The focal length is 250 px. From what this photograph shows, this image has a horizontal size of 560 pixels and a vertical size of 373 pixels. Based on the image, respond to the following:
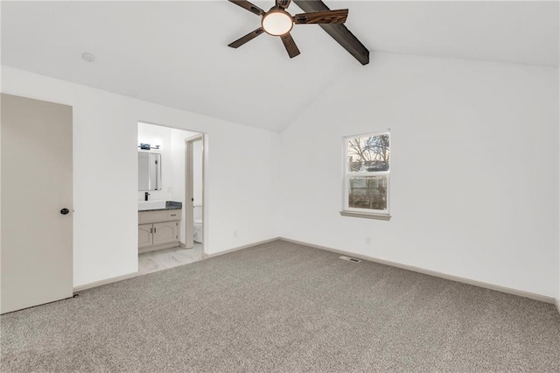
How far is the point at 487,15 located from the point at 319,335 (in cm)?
304

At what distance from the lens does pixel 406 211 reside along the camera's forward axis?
3.61 m

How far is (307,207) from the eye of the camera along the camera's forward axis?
485 centimetres

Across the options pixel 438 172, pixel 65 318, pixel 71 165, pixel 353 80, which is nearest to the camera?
pixel 65 318

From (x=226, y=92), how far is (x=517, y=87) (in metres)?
3.53

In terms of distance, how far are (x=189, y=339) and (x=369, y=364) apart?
1351 millimetres

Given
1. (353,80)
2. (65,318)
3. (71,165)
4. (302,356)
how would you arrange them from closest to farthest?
1. (302,356)
2. (65,318)
3. (71,165)
4. (353,80)

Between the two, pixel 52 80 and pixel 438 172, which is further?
pixel 438 172

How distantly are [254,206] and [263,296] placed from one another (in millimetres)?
2327

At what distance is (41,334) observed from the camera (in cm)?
203

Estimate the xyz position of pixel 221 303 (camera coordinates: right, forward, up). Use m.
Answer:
(-0.59, 2.56, -1.19)

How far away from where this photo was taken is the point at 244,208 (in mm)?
4699

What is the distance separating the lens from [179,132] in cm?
510

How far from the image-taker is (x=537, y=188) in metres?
2.66

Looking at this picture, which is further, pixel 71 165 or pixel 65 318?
pixel 71 165

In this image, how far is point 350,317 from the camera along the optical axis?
2.31 metres

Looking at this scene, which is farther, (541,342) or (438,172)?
(438,172)

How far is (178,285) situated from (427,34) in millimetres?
4066

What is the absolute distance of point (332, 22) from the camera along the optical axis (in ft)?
6.76

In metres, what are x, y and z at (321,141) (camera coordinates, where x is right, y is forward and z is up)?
(0.77, 4.62, 0.83)

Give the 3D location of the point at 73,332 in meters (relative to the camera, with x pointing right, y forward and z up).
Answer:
(-1.70, 2.05, -1.19)

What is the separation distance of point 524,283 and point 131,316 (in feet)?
13.3

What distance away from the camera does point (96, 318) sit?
2.27 meters
